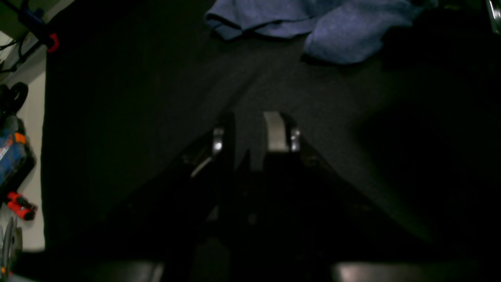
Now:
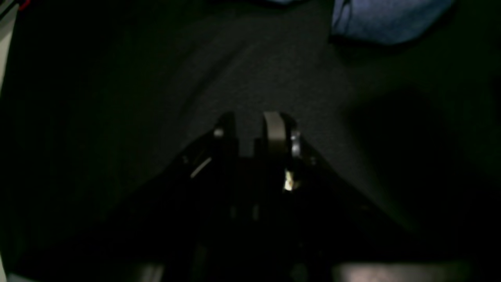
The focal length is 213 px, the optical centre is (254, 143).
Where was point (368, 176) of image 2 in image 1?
[379, 184]
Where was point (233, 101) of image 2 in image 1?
[252, 125]
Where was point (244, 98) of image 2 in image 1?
[262, 122]
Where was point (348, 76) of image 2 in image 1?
[353, 95]
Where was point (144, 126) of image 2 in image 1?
[177, 152]
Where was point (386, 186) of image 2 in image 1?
[397, 192]
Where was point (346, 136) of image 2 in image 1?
[355, 149]
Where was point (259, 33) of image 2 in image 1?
[271, 64]
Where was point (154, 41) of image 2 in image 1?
[181, 78]
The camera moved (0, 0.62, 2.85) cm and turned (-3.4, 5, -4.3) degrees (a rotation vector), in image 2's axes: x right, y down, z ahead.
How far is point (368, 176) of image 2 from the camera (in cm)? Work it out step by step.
In image 1: (379, 184)
Lens distortion: small
Without the rotation = (379, 184) rotated by (3.4, -5, 4.3) degrees = (351, 178)
Parallax in x = 351 − 368 = -17 px
Pixels from centre = 351 − 254 = 97 px
Depth = (focal length × move right − pixels from centre × move ahead) ÷ parallax = (213 × 0 − 97 × 2.85) ÷ (-17) = (0 − 276.45) ÷ (-17) = -276.45 ÷ (-17) = 16.3 cm
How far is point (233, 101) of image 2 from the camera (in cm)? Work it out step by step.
In image 1: (252, 125)
Lens distortion: small
Without the rotation = (252, 125) rotated by (3.4, -5, 4.3) degrees = (235, 111)
Parallax in y = 111 − 101 = 10 px
Pixels from centre = 111 − 143 = -32 px
Depth = (focal length × move down − pixels from centre × move ahead) ÷ parallax = (213 × 0.62 − (-32) × 2.85) ÷ 10 = (132.06 − (-91.2)) ÷ 10 = 223.26 ÷ 10 = 22.3 cm
